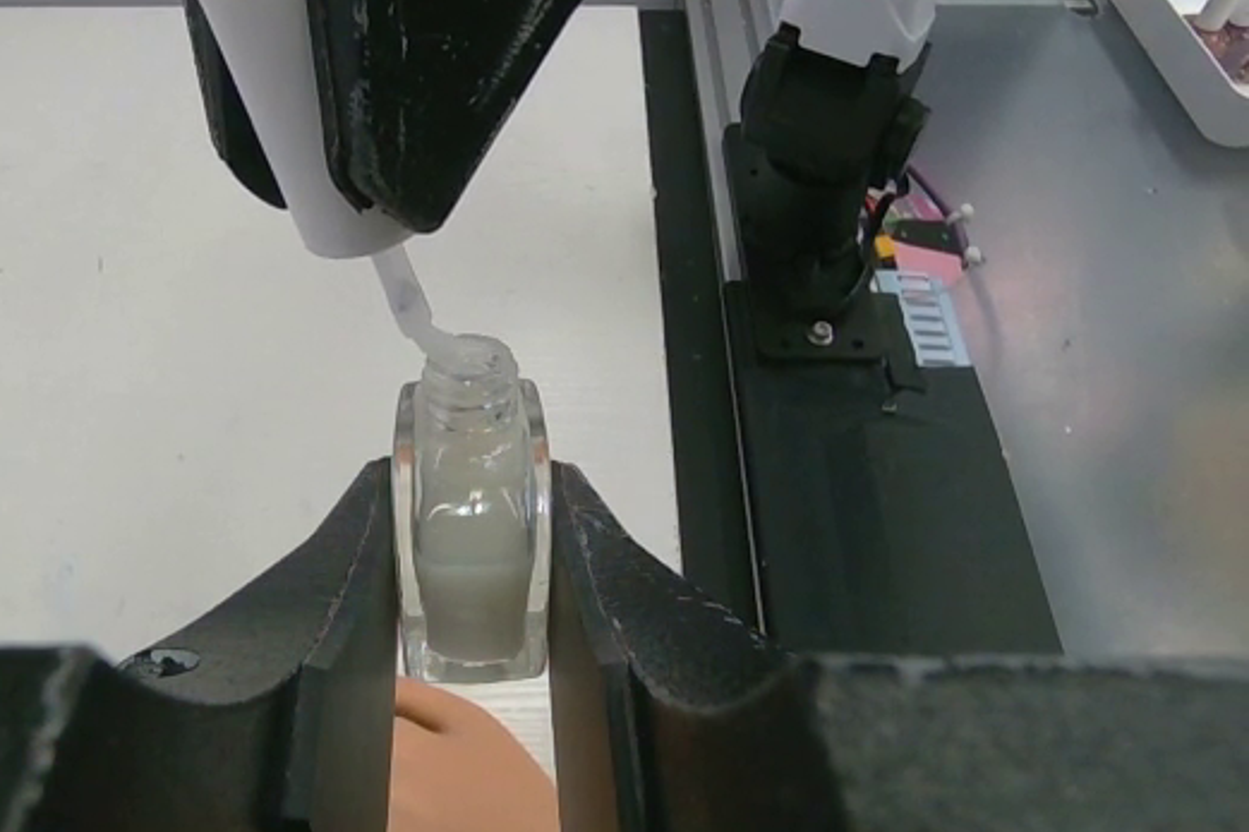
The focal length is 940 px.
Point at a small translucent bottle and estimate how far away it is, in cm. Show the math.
Pixel: (468, 456)
Opposite edges: (472, 336), (472, 682)
Span in pixels = 682 - 336 = 346 px
Physical span ≈ 4.8 cm
Depth = focal length × physical span / span in pixels = 940 × 4.8 / 346 = 13.0 cm
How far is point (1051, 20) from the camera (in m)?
0.699
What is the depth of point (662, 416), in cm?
50.5
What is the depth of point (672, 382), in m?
0.522
